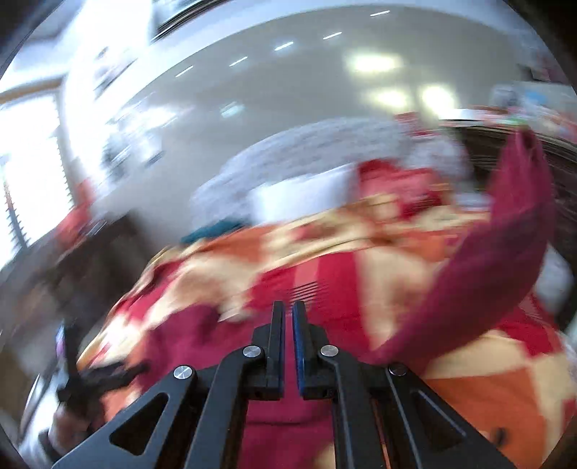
what's the real distance point (143, 300) to point (136, 121)
Use centimetres.
Answer: 151.6
What distance separates point (283, 97) from the camera, in centimetres?
Answer: 101.6
Estimate how far point (128, 110) lies from point (283, 275) in the physical scene. Use centimetres.
Answer: 181.1
Is point (143, 300) or point (245, 129) the nearer one?
Answer: point (143, 300)
closer one? point (312, 302) / point (136, 121)
Answer: point (312, 302)
Work out which of point (128, 110) and point (283, 275) is closer to the camera.
Answer: point (283, 275)
Can you estimate how far point (312, 302) is from point (245, 129), in centimetres?
Answer: 112.6
